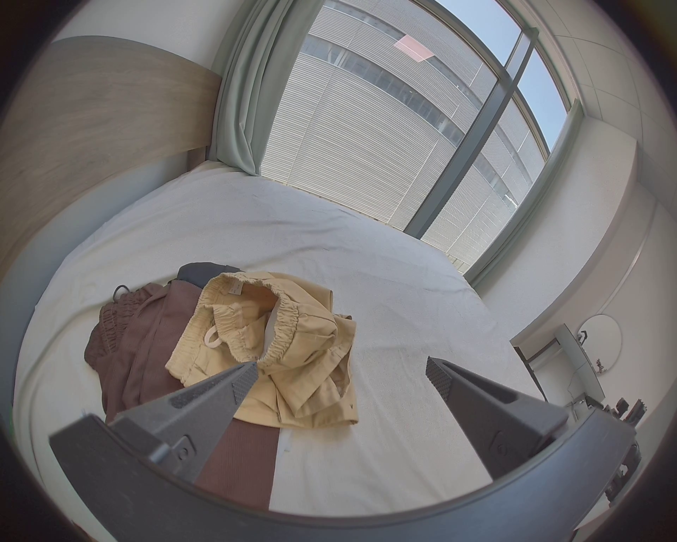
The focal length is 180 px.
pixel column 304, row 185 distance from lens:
1141 mm
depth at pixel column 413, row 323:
548 mm
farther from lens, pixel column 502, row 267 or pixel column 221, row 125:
pixel column 502, row 267
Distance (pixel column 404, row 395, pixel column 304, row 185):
1221 mm
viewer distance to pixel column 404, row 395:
342 mm
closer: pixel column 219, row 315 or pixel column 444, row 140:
pixel column 219, row 315
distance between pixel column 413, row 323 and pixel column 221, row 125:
1225 mm
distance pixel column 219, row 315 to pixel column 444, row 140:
1654 mm
